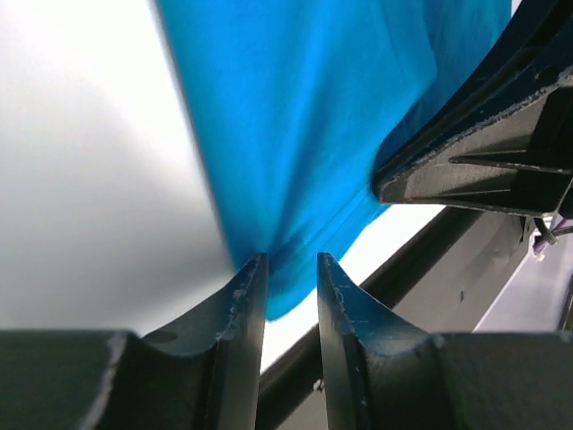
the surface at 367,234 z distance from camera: 8.2 inches
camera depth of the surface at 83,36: 3.8 inches
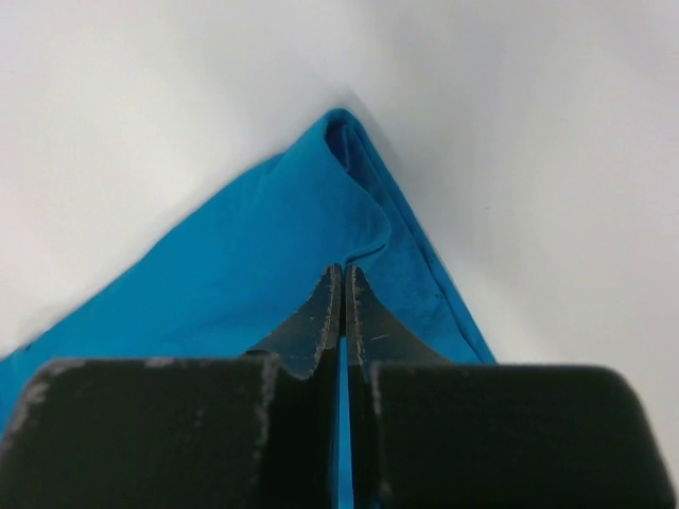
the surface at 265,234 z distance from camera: 9.7 inches
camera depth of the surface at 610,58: 6.4 inches
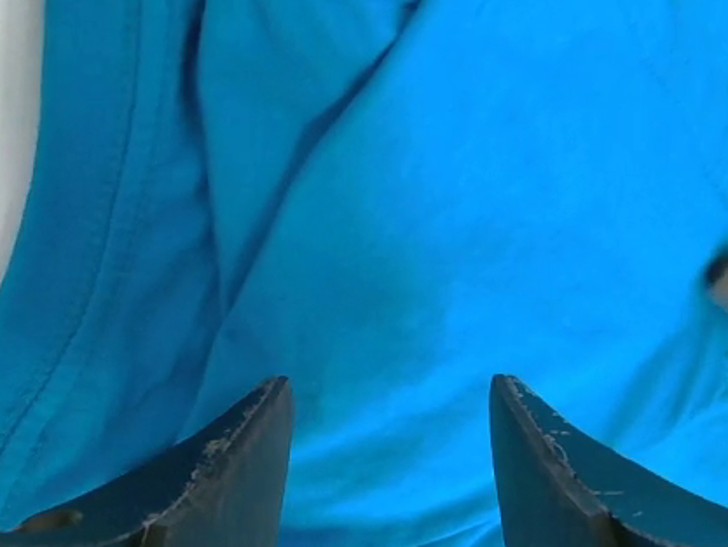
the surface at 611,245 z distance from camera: 7.6 inches
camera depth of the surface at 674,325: 8.6 inches
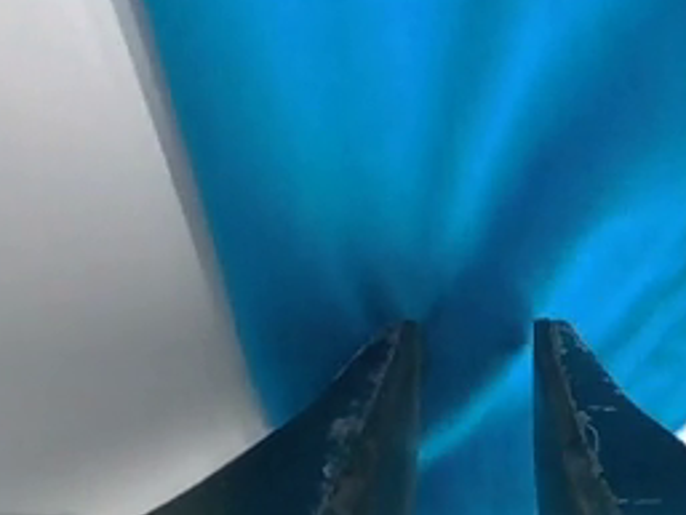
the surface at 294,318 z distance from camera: 5.5 inches
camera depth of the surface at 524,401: 6.4 inches
